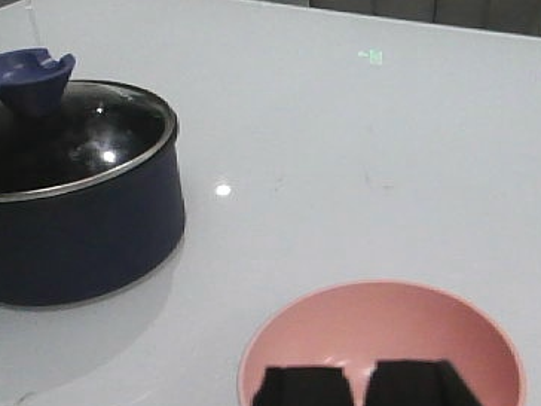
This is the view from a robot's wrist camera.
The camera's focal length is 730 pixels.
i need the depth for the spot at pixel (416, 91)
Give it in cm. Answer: 75.6 cm
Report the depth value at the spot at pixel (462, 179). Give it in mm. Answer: 598 mm
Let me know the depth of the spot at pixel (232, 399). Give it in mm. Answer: 413 mm
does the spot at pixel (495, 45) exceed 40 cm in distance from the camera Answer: Yes
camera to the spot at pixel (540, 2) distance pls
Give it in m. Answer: 1.201 m
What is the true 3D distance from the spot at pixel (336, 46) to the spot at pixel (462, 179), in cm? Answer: 33.8 cm
